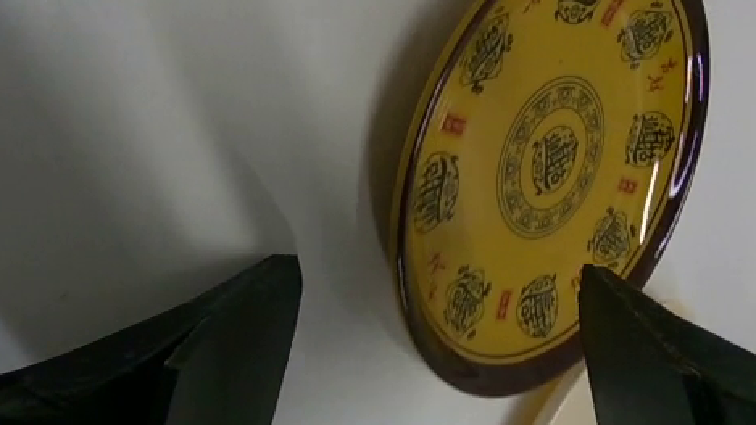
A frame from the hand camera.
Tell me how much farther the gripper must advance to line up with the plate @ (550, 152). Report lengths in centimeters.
6.1

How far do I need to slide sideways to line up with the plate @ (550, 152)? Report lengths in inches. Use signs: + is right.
+1.4

